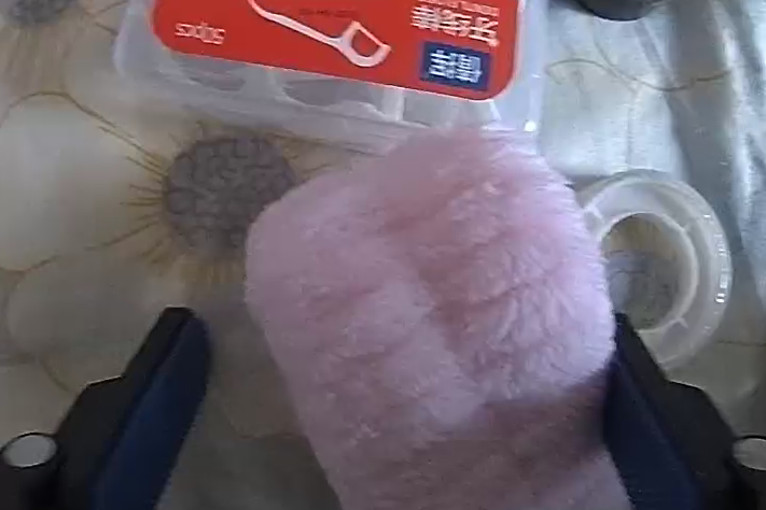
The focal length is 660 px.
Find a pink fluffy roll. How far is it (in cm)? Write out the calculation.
Location: (435, 344)
Opposite edges: (299, 426), (608, 292)
Span in the image = √((608 - 299)² + (426 - 292)²) = 337 px
Real span ≈ 5.5 cm
Distance = focal length · real span / span in the image = 660 · 5.5 / 337 = 10.8 cm
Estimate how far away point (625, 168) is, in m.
0.144
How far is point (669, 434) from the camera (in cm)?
7.8
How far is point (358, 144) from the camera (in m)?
0.135
